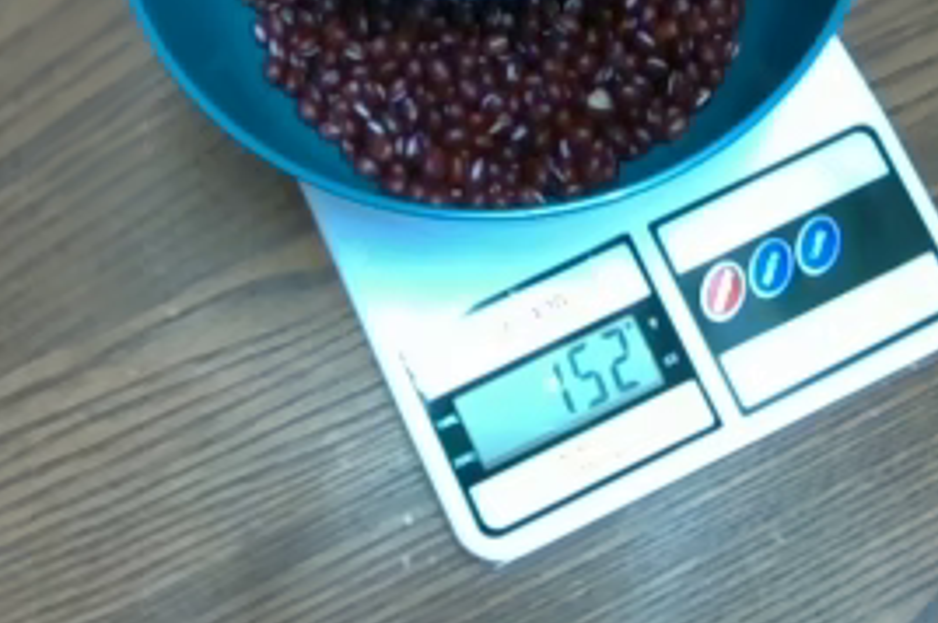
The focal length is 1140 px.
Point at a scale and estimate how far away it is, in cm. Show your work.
Location: (607, 341)
Edges: (390, 384), (903, 158)
Span in the image = sqrt((903 - 390)**2 + (384 - 158)**2) = 561 px
True span ~ 15.1 cm
Distance from the camera = focal length * true span / span in the image = 1140 * 15.1 / 561 = 30.7 cm
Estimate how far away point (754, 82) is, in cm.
26.2
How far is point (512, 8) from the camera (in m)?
0.29
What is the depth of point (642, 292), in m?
0.30
